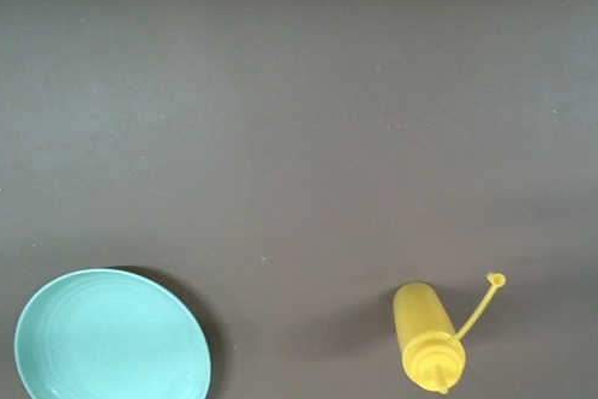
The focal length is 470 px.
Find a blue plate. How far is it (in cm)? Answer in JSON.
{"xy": [112, 352], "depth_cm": 49.0}
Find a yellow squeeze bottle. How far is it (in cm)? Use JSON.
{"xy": [429, 343], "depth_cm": 34.4}
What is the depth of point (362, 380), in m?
0.51
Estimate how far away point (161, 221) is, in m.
0.46
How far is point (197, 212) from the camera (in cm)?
45.9
